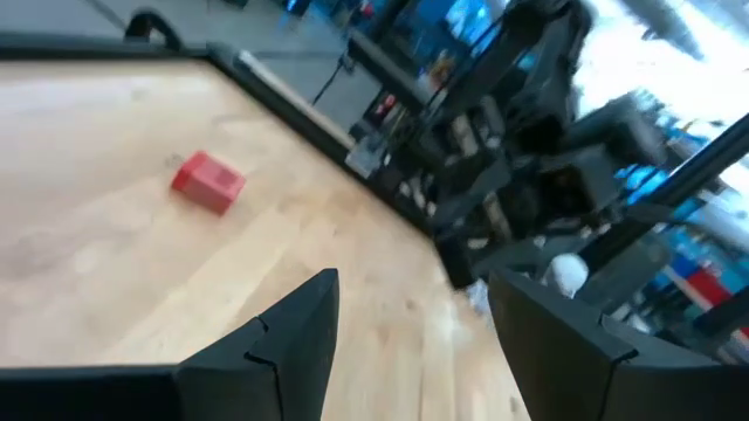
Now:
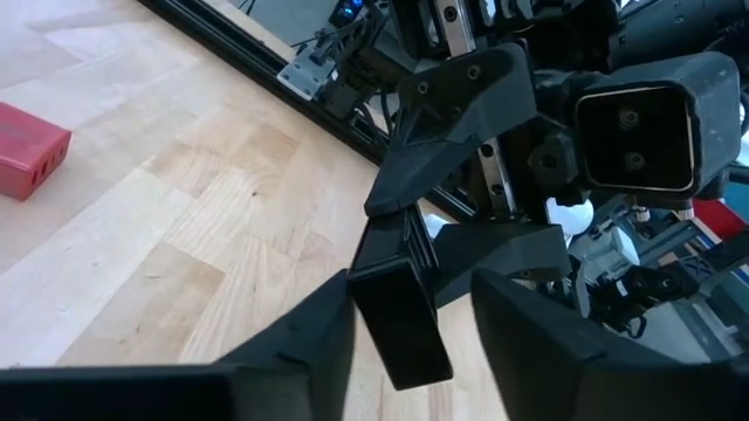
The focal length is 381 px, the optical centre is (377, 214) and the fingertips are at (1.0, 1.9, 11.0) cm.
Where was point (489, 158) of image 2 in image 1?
[492, 204]
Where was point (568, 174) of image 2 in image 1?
[534, 210]
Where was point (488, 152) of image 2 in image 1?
[491, 200]
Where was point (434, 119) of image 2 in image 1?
[459, 186]
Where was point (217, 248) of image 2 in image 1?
[316, 262]
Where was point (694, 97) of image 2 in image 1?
[582, 170]
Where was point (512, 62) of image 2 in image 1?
[495, 158]
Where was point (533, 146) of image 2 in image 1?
[513, 199]
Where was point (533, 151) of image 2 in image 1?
[513, 202]
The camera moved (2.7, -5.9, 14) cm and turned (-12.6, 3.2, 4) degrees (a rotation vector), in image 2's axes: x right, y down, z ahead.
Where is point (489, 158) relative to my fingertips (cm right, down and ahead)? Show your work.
In image 1: (492, 204)
Lens distortion: small
With the camera's turn undone = (492, 204) rotated by (12.6, -3.2, -4) degrees = (468, 112)
Parallax in y = 112 - 158 = -46 px
Pixels from centre = 112 - 214 = -102 px
Depth = (focal length · move down - pixels from centre · move ahead) / parallax = (381 · (-5.9) - (-102) · 14) / (-46) = (-2247.9 - (-1428)) / (-46) = -819.9 / (-46) = 17.8 cm
Right of the camera = (x - centre x) · depth / focal length = (489 - 377) · 17.8 / 381 = 5.2 cm
Down from the camera = (y - centre y) · depth / focal length = (158 - 214) · 17.8 / 381 = -2.6 cm
From the fingertips = (right, down, depth) - fingertips = (5.2, -2.6, 17.8) - (1.0, 1.9, 11.0) = (4.2, -4.5, 6.8) cm
Would closing now pinch that exact spot? no
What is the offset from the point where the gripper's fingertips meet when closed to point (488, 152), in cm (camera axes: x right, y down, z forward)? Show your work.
In image 1: (491, 200)
Lens distortion: small
With the camera's turn undone = (491, 200) rotated by (12.6, -3.2, -4) degrees = (467, 107)
Parallax in y = 107 - 152 = -45 px
Pixels from centre = 107 - 214 = -107 px
Depth = (focal length · move down - pixels from centre · move ahead) / parallax = (381 · (-5.9) - (-107) · 14) / (-45) = (-2247.9 - (-1498)) / (-45) = -749.9 / (-45) = 16.7 cm
Right of the camera = (x - centre x) · depth / focal length = (488 - 377) · 16.7 / 381 = 4.9 cm
Down from the camera = (y - centre y) · depth / focal length = (152 - 214) · 16.7 / 381 = -2.7 cm
From the fingertips = (right, down, depth) - fingertips = (4.9, -2.7, 16.7) - (1.0, 1.9, 11.0) = (3.9, -4.6, 5.7) cm
Would closing now pinch that exact spot? no
